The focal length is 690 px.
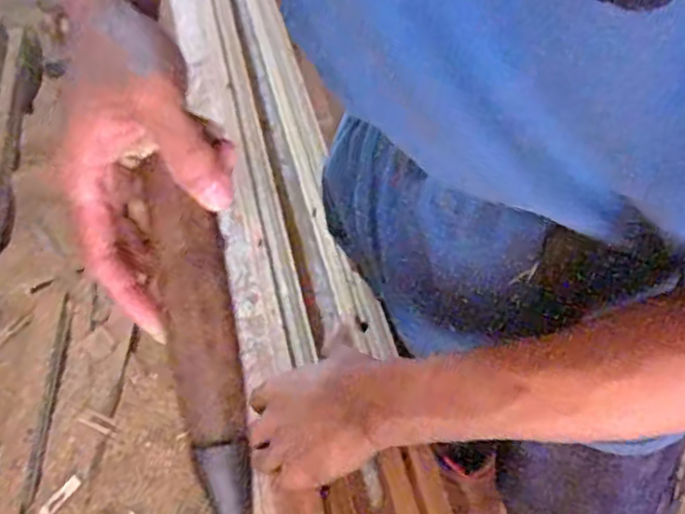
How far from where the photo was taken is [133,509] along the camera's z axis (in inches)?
48.29

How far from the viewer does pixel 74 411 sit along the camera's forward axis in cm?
140.3

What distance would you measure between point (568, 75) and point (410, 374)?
0.642ft

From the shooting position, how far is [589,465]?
552 millimetres

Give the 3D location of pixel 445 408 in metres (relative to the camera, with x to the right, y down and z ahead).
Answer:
(0.059, 0.086, 0.381)

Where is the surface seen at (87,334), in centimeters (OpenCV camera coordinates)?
(-52.7, 16.8, 151.7)

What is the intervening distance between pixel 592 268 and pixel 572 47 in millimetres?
127

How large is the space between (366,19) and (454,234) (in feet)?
0.459

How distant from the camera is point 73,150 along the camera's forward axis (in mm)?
2067

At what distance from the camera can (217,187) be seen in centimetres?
34.5

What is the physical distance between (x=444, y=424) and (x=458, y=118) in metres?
0.167

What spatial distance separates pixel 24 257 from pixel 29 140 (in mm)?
482

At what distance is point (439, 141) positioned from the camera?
387 mm

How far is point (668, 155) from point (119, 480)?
121.3 centimetres

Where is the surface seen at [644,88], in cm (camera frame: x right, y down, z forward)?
(12.0, -6.6, 27.0)

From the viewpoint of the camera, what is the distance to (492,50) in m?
0.307

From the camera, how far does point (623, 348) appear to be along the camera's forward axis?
1.067ft

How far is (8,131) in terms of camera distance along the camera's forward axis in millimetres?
2016
